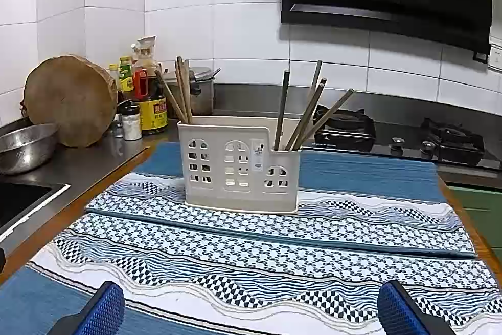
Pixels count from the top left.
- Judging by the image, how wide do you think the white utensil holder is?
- I'd put it at 187 mm.
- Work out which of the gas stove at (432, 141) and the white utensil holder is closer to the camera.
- The nearer one is the white utensil holder.
